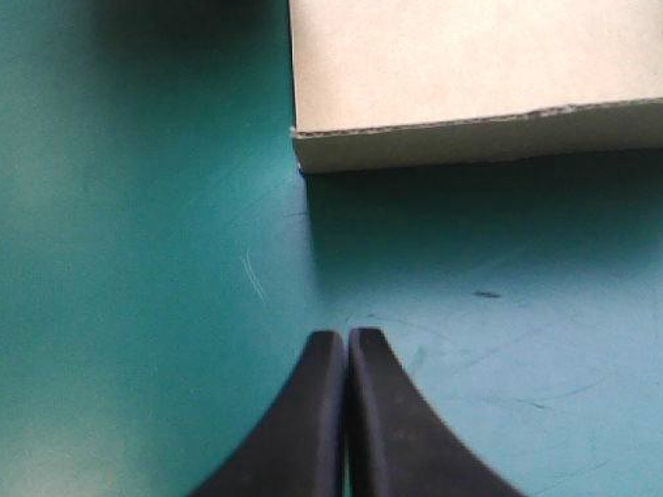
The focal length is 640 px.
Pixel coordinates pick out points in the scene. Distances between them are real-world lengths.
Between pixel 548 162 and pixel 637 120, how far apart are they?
40mm

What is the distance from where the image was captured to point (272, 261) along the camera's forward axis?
0.803 ft

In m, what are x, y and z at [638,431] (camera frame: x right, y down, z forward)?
(0.105, 0.062, 0.225)

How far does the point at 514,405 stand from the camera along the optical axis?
228 millimetres

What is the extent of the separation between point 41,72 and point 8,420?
139 millimetres

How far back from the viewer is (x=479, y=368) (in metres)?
0.23

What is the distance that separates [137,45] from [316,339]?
0.679 ft

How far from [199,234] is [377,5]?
126 millimetres

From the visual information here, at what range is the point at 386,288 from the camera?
24.1 cm

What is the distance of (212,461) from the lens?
0.23 meters

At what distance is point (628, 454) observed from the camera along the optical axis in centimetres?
22.3

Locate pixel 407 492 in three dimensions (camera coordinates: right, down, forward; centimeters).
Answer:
(0.8, 2.6, 7.0)

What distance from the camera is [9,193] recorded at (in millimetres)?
254

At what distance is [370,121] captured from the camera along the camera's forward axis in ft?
0.86

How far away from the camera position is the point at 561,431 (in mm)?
226

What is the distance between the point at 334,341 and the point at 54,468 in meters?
0.16

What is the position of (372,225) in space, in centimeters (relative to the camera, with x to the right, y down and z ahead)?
(1.6, -0.9, 24.8)

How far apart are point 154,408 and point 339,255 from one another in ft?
0.28
